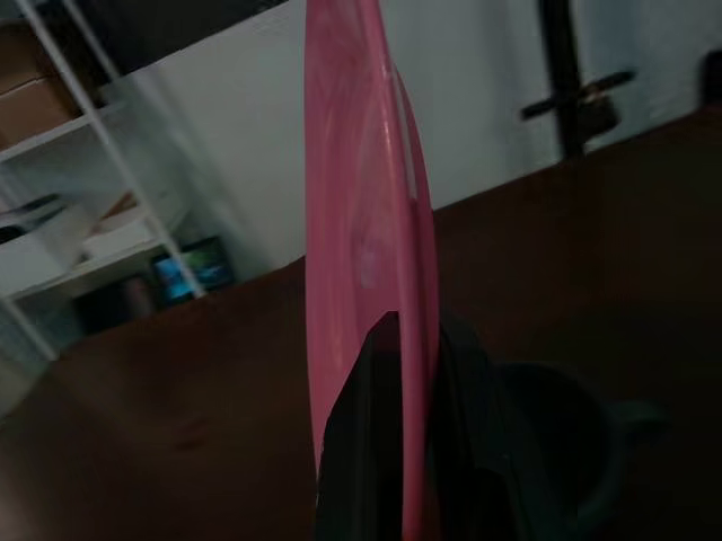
depth to the spot at pixel column 71, row 87 (centimeters)	95.5
the spot at pixel column 340, row 397 depth estimate (centimeters)	7.8
the spot at pixel column 51, row 115 z-depth (centimeters)	101.5
